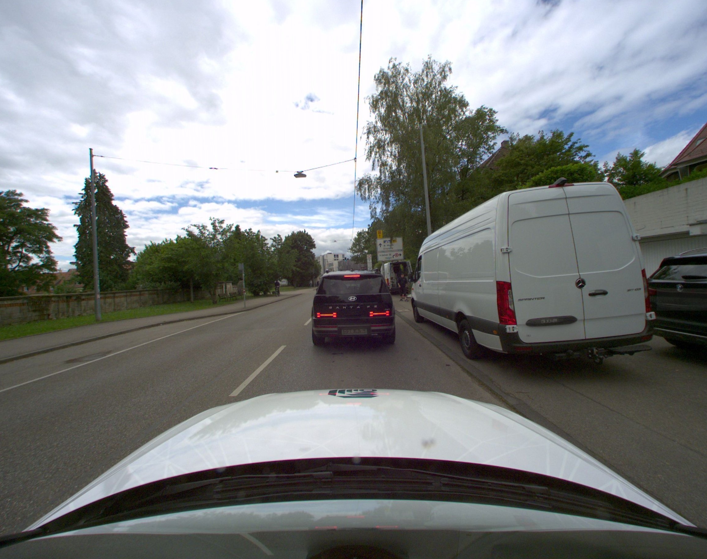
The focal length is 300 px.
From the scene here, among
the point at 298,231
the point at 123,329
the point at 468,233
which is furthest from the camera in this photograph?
the point at 298,231

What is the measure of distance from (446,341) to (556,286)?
10.0 ft

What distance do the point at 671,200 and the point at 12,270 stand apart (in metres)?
61.3

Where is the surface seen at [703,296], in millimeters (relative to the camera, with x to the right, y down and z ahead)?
(4517, 218, 3932)

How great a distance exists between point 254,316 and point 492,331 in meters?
12.0

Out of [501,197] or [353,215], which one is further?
[353,215]

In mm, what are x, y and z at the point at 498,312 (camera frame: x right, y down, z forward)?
(1995, 450, 4137)

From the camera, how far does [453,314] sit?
19.4 ft

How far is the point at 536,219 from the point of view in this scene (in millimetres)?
4054

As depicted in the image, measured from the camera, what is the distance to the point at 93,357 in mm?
7483

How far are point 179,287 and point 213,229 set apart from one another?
895cm

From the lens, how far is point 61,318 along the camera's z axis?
1558 centimetres

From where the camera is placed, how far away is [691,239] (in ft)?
28.7

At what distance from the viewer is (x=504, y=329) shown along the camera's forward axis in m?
3.95

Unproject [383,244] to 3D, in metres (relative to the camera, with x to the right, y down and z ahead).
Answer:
(2.29, -2.68, 23.05)

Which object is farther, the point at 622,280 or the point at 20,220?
the point at 20,220

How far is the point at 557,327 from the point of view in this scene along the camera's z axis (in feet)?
12.9

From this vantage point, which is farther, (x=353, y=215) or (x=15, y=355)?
(x=353, y=215)

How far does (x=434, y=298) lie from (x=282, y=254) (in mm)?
30510

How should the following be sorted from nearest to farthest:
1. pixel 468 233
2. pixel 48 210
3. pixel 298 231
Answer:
pixel 468 233 → pixel 48 210 → pixel 298 231

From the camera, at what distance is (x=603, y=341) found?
389 centimetres

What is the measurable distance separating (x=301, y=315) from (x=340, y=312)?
6764 millimetres

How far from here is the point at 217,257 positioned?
22.5 metres
